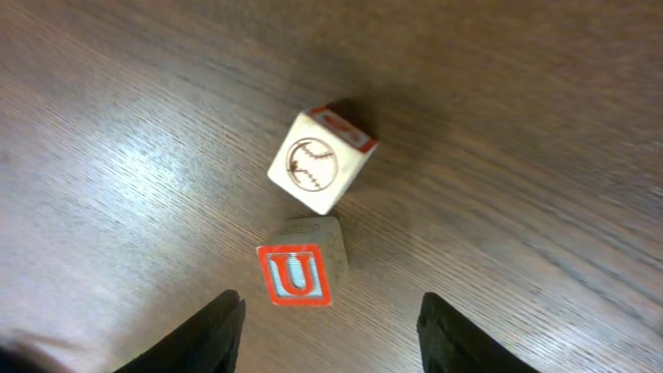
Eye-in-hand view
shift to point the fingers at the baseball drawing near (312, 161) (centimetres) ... 0.6 left / 2.6 up
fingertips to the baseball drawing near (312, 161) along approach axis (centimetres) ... 4.9
